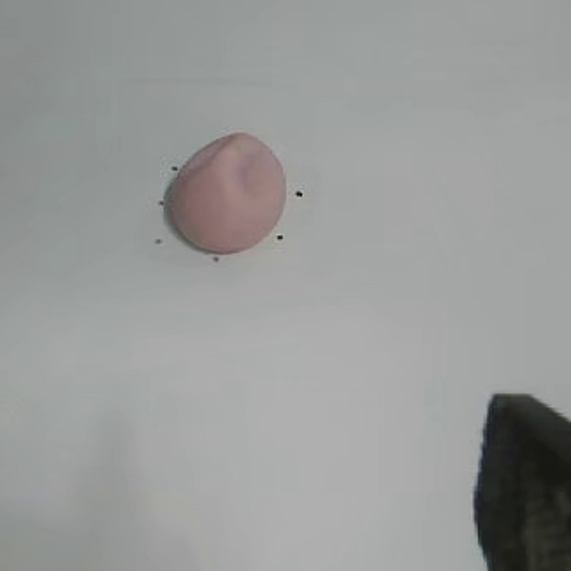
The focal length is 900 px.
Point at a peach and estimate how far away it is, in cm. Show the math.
Pixel: (227, 190)
Edges: (179, 236), (277, 158)
Size in pixels = √((277 − 179)² + (236 − 158)²) = 125 px
Physical size ≈ 6.7 cm
Distance from the camera = focal length × physical size / size in pixels = 900 × 6.7 / 125 = 48.2 cm
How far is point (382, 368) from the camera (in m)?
0.43
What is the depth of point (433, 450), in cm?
40.1
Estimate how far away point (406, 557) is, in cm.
37.0
